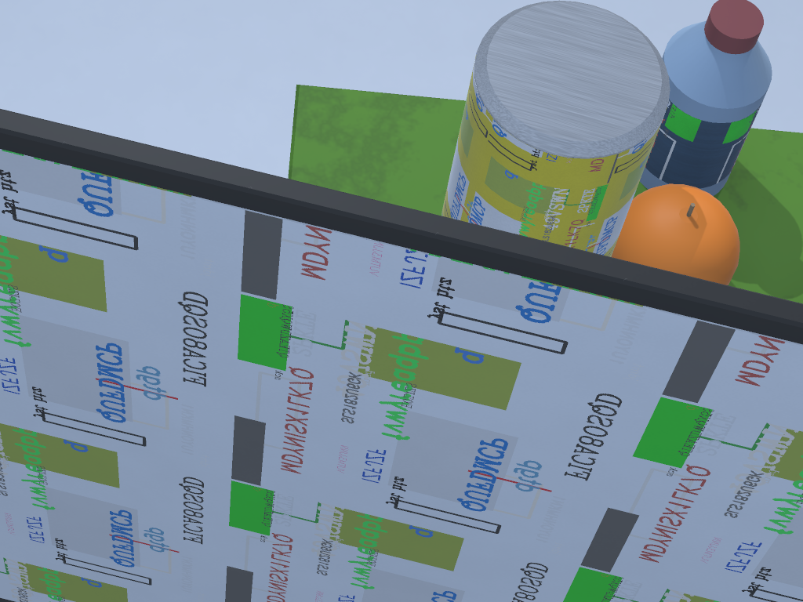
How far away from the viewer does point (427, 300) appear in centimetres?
52.7

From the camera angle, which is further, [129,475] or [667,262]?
[667,262]

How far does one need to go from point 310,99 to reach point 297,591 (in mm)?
432

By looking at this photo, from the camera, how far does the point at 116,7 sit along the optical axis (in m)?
2.274

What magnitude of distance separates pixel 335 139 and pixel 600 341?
571mm

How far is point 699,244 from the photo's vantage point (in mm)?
986

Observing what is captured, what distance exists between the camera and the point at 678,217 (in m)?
0.990

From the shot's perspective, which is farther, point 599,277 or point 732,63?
point 732,63

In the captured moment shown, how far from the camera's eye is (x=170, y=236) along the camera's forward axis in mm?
528

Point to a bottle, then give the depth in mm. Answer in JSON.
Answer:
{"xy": [710, 98], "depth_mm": 998}

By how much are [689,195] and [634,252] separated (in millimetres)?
45

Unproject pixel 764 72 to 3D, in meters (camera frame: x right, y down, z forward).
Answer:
(0.204, -0.129, 1.007)

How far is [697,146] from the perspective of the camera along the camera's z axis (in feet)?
3.383

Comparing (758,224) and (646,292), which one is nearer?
(646,292)

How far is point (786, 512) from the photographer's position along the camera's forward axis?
58.6 centimetres

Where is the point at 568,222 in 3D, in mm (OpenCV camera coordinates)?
(64, -30, 687)

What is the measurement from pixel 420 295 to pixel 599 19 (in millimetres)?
199

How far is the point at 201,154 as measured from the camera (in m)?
2.170
